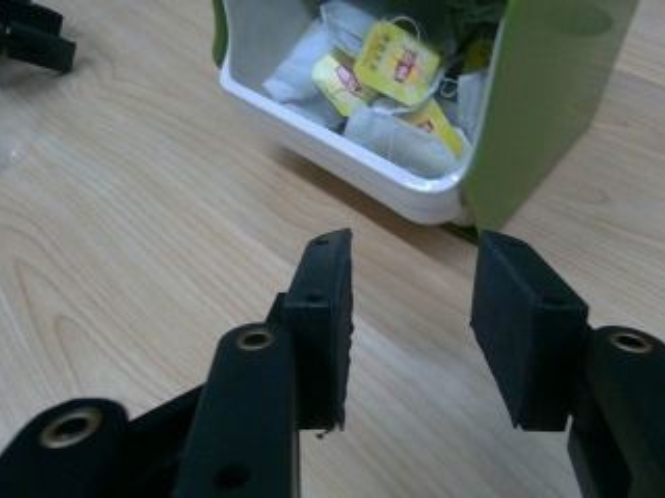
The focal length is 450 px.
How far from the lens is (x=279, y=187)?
25.3 cm

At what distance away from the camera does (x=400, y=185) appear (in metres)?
0.158

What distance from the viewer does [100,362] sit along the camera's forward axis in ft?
0.661

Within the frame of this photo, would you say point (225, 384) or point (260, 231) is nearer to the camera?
point (225, 384)

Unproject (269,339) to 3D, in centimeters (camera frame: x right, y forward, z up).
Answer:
(-1.0, 7.2, -1.4)

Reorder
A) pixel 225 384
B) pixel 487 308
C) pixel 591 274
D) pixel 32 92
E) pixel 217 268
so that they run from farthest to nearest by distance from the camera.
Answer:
pixel 32 92 > pixel 217 268 > pixel 591 274 > pixel 487 308 > pixel 225 384

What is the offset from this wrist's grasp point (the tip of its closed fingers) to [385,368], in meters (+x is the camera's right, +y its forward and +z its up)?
(0.004, 0.070, -0.042)

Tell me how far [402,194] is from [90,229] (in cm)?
18.0

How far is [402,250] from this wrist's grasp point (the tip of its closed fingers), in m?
0.106

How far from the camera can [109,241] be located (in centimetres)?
24.5

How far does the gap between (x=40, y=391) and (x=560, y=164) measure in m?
0.269

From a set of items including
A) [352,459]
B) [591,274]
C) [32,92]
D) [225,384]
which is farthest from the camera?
[32,92]

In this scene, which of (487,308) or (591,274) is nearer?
(487,308)

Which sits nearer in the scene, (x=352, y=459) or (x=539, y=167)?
(x=352, y=459)

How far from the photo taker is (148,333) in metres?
0.207

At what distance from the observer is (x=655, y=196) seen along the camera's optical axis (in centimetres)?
21.4

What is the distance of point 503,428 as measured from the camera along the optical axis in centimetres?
16.0

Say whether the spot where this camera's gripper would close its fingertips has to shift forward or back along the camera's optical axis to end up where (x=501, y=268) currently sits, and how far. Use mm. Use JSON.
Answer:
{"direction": "back", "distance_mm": 24}

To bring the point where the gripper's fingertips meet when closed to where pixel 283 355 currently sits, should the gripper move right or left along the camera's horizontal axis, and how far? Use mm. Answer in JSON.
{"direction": "left", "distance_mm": 25}

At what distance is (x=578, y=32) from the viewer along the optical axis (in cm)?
16.0

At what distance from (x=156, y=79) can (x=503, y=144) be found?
27.7cm

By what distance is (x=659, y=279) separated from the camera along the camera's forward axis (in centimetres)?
18.6

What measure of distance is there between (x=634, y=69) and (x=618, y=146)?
0.274 feet

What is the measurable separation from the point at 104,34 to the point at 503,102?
0.382 meters

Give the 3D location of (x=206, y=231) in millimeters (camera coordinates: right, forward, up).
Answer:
(-64, 240, 9)

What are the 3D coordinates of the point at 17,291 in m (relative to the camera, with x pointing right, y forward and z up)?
(-0.153, 0.232, -0.021)

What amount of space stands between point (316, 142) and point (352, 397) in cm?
10.1
